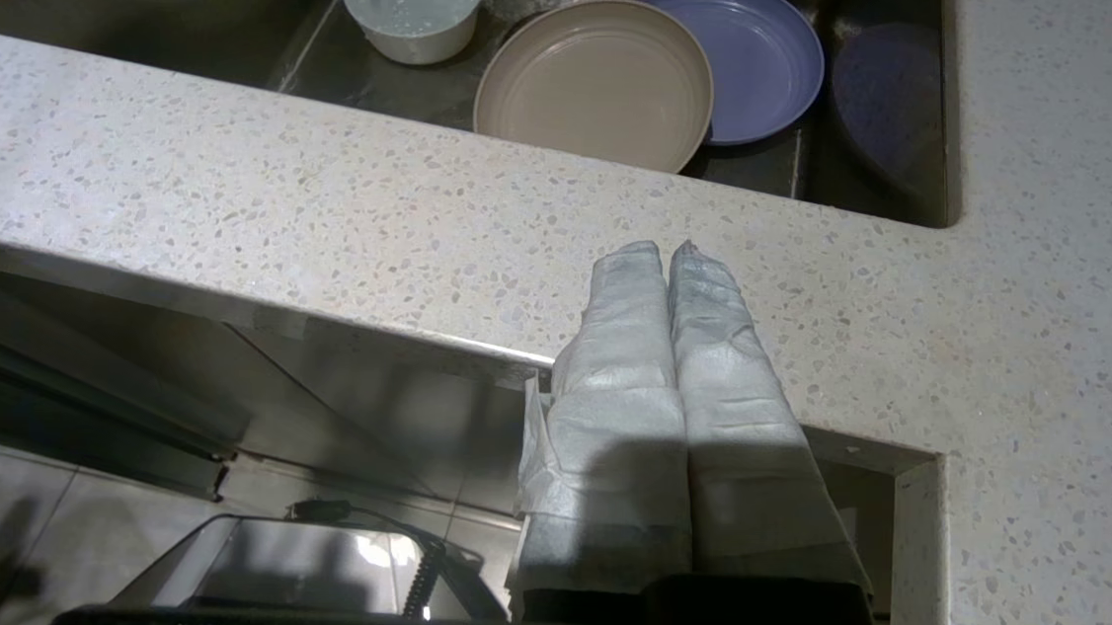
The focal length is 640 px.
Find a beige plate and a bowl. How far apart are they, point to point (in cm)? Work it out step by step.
Beige plate: pixel (593, 83), depth: about 51.9 cm
Bowl: pixel (415, 2), depth: about 54.9 cm
Difference across the image: about 17.6 cm
Depth difference = 54.9 - 51.9 = 3.0 cm
Distance = sqrt(difference across the image^2 + depth difference^2) = sqrt(17.6^2 + 3.0^2) = 17.9 cm
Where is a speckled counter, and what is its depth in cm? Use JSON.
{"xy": [359, 216], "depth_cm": 25.5}
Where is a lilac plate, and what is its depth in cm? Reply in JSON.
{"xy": [766, 57], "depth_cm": 55.5}
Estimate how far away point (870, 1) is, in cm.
44.4
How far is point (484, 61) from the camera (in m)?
0.572
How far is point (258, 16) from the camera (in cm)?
50.9
